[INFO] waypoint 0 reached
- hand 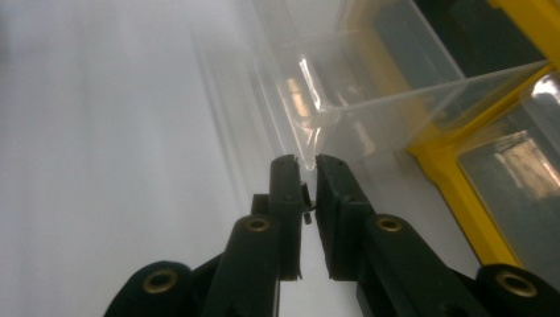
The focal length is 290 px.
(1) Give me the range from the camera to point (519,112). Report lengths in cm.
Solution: ~15.3 centimetres
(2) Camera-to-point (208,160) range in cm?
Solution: ~20.7 centimetres
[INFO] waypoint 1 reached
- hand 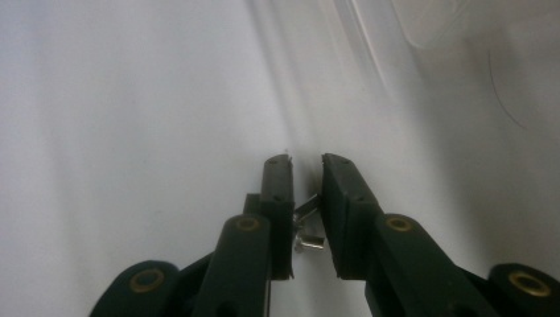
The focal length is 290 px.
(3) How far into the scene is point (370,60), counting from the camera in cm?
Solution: ~12.0 centimetres
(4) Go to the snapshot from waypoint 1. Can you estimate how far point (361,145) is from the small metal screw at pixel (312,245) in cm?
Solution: ~4.4 centimetres
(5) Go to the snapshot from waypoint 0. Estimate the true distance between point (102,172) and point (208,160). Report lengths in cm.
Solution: ~7.1 centimetres
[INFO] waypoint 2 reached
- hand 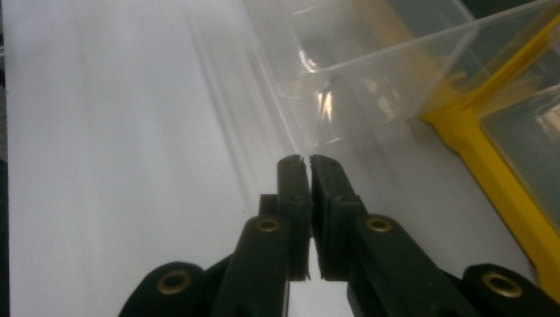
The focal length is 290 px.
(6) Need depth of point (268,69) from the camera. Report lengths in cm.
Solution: ~22.4 centimetres
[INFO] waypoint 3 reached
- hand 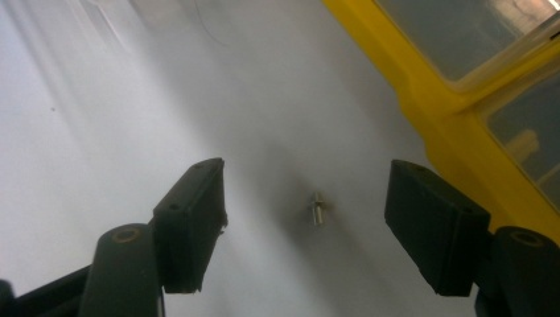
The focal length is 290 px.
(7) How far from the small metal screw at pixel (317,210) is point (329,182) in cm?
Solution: ~1.4 centimetres
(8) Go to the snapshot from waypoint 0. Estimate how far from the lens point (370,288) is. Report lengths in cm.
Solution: ~6.9 centimetres
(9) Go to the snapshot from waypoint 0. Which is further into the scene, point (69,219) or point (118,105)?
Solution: point (118,105)
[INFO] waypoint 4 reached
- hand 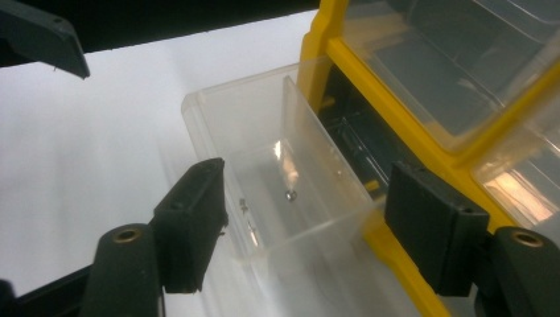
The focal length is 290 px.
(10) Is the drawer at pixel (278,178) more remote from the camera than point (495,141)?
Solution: yes
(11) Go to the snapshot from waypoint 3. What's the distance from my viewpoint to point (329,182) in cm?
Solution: ~13.7 centimetres
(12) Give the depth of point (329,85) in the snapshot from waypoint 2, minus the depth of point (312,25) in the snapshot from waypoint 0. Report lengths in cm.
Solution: -13.2 centimetres
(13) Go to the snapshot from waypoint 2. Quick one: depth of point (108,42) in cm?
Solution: ~23.6 centimetres
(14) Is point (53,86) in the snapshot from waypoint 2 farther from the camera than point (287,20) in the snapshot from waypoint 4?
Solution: no
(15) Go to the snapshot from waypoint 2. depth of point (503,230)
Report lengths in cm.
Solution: ~17.8 centimetres
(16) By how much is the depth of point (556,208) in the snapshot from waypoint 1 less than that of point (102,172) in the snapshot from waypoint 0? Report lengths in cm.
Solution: 8.5 centimetres
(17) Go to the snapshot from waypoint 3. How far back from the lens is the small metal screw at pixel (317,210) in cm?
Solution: ~13.4 centimetres
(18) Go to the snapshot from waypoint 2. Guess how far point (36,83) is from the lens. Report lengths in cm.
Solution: ~22.1 centimetres
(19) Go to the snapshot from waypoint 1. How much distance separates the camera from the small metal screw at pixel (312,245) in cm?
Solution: ~10.2 centimetres
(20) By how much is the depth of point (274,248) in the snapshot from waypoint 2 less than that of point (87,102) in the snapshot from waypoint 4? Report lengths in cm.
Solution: 25.1 centimetres
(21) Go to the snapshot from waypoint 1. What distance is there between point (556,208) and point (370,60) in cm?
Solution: ~9.2 centimetres
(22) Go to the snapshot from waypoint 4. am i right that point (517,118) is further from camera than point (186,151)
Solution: no
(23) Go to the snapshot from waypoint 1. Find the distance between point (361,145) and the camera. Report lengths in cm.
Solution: ~11.6 centimetres
